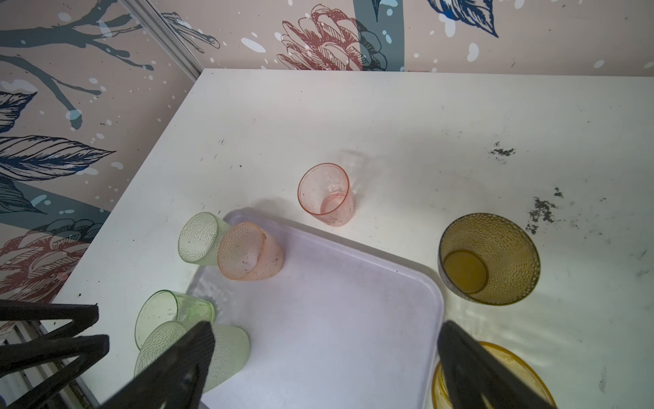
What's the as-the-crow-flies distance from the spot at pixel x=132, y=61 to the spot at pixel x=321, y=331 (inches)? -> roughly 30.1 inches
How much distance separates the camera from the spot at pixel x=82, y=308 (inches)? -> roughly 7.5 inches
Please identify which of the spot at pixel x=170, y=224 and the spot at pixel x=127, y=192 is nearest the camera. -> the spot at pixel x=170, y=224
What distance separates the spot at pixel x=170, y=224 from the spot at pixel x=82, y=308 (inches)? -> roughly 12.8 inches
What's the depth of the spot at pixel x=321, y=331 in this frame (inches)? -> roughly 12.3 inches
